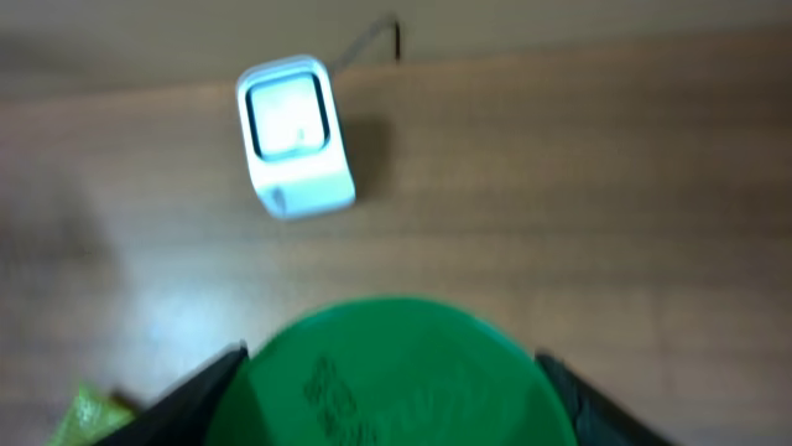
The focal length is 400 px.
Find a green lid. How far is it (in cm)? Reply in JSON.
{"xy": [389, 372], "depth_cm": 7.4}
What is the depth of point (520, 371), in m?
0.076
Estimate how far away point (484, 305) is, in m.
0.343
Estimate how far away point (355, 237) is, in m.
0.390
